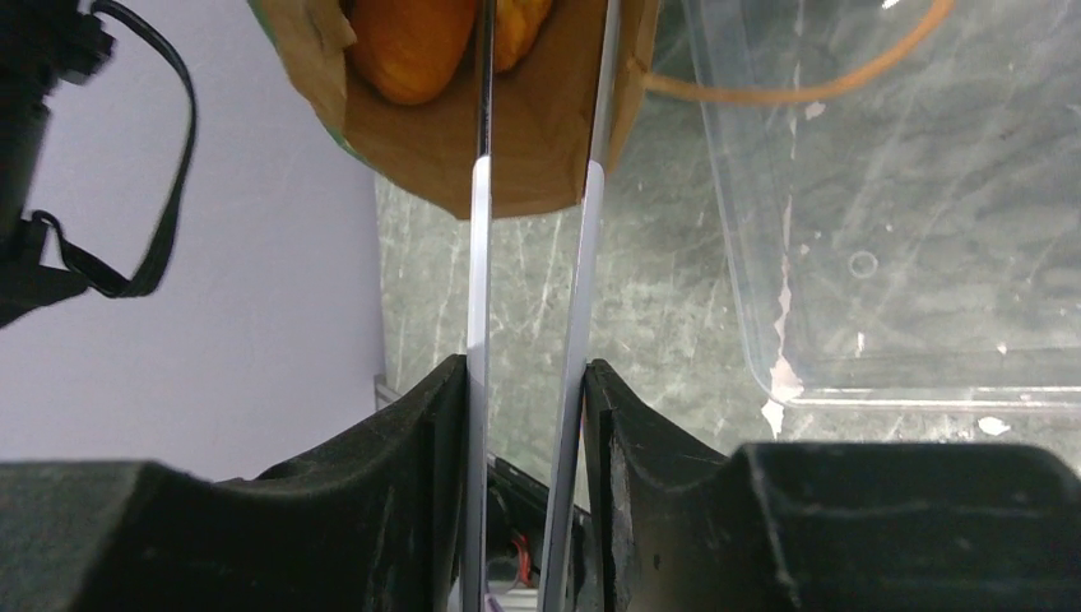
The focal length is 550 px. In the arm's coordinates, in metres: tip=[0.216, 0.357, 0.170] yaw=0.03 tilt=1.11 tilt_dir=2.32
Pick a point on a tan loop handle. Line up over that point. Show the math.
Tan loop handle: at (685, 89)
Spot straight below the gripper: (828, 316)
Offset right in the image ≈ -0.081 m
Offset up in the image ≈ 0.112 m
Image right, in the arm's axes = (cos(yaw), sin(yaw)) = (cos(0.03), sin(0.03)) = (1.000, 0.030)
Image up, in the arm's axes = (-sin(yaw), cos(yaw)) = (-0.030, 1.000)
Move = offset right × image right + offset up × image up = -0.081 × (1.000, 0.030) + 0.112 × (-0.030, 1.000) = (-0.084, 0.110) m
New position = tip + move = (0.216, 0.357) + (-0.084, 0.110) = (0.132, 0.467) m
Distance to move = √((-0.084)² + 0.110²) = 0.138 m
Lined up already (within 0.02 m)? 0.138 ≥ 0.02, so no
